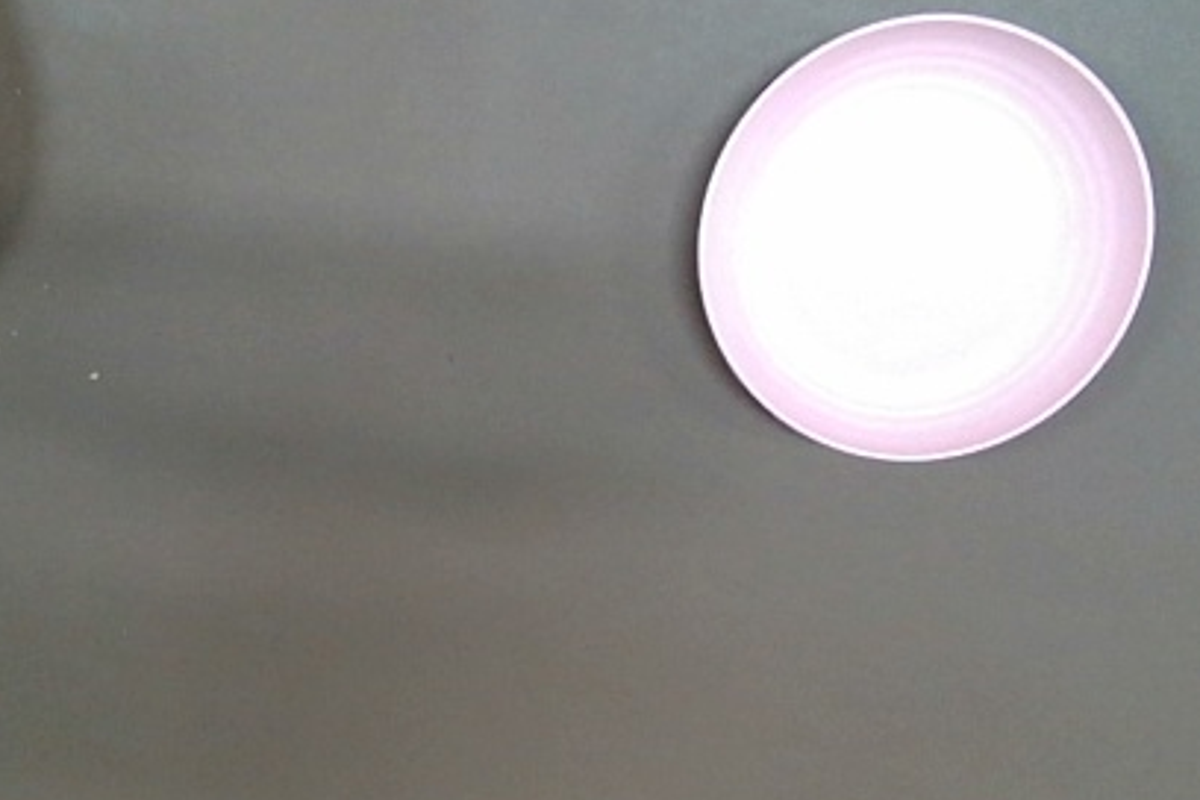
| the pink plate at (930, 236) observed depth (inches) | 19.9 |
